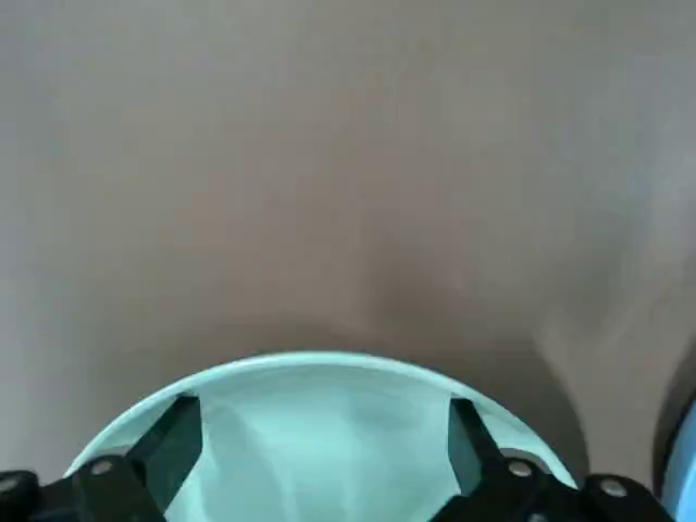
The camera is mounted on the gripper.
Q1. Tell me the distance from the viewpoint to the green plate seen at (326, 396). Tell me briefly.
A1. The green plate seen at (326, 396) sits about 15.0 cm away.

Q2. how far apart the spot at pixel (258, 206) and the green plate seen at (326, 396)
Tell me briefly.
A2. The distance is about 7.1 cm.

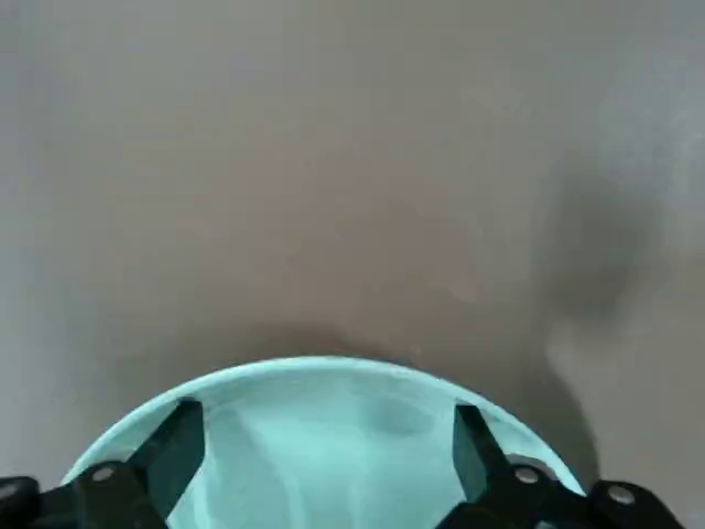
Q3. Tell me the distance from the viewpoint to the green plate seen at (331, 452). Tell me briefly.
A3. The green plate seen at (331, 452) sits about 15.6 cm away.

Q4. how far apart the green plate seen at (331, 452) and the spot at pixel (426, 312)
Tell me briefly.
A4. The distance is about 6.3 cm.

